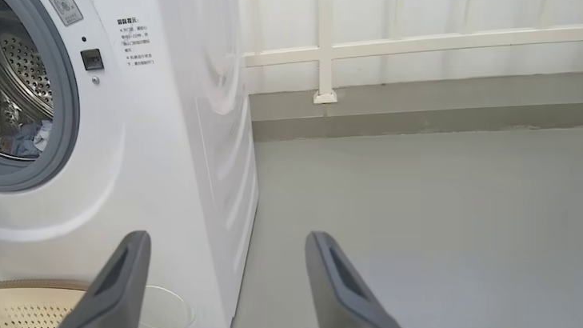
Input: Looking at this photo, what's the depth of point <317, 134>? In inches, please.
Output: around 46.6 in
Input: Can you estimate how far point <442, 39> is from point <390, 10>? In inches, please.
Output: around 6.3 in
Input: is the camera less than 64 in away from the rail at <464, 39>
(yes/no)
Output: yes
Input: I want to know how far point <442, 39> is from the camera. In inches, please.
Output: around 45.2 in
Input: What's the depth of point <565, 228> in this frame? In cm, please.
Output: around 76.6 cm
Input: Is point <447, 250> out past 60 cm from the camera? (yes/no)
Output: yes
